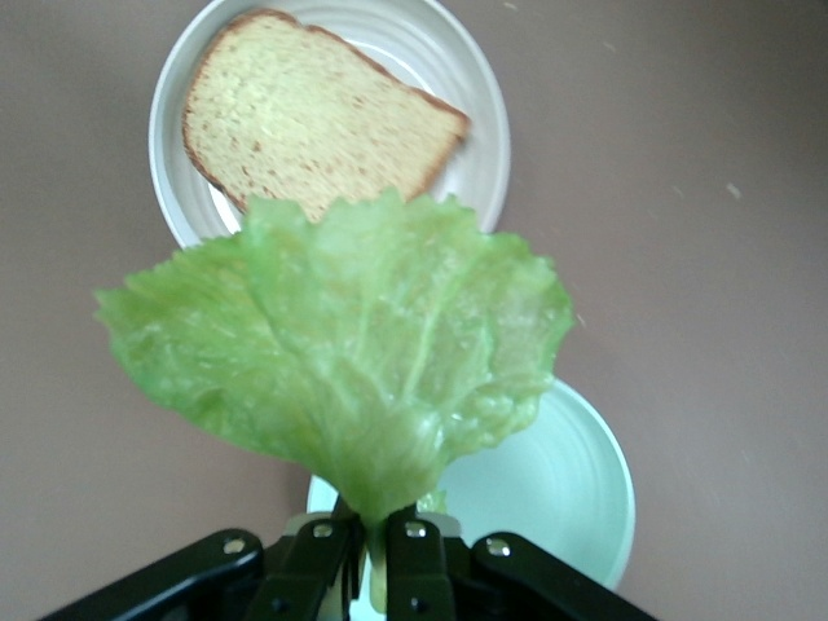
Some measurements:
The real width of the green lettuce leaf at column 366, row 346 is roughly 9 cm.
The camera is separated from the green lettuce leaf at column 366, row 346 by 12 cm.
